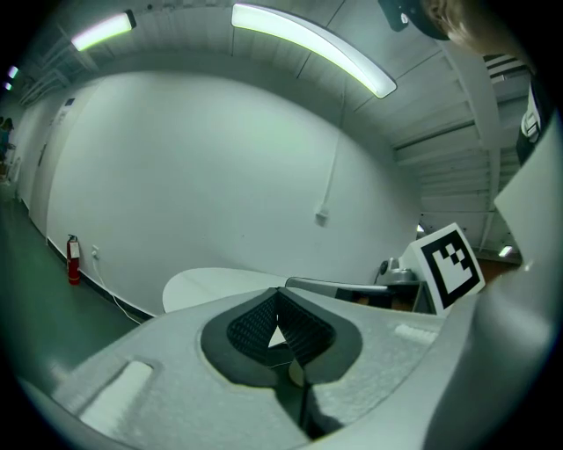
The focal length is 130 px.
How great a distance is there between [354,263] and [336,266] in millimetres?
214

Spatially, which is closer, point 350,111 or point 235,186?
point 235,186

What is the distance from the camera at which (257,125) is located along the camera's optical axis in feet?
2.756

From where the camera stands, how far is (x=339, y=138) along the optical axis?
1035mm

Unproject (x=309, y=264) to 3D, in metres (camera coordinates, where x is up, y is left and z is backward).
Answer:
(-0.319, -0.223, -0.993)

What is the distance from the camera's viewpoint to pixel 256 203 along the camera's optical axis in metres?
0.870

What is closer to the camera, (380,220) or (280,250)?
(280,250)

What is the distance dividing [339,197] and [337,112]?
2.923 feet

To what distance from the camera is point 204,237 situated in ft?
2.590

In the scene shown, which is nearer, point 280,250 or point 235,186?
point 235,186

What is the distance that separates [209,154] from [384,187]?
66.49 inches

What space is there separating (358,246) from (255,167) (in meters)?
1.116

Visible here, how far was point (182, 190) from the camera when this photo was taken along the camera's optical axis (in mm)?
735

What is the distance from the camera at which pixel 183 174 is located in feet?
2.394

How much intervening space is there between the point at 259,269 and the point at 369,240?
106.8 cm

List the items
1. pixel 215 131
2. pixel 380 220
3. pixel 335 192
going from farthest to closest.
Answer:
pixel 380 220, pixel 335 192, pixel 215 131

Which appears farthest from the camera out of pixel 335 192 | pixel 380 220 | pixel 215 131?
pixel 380 220

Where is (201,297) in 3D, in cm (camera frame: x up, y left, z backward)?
(-28.1, 29.6, -41.8)

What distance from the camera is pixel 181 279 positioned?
46.1 cm

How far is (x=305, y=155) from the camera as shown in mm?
950

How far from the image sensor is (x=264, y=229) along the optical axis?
2.926 feet

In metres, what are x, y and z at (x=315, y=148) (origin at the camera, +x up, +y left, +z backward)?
(0.602, -0.281, -0.971)

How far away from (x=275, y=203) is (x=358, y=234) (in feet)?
2.692
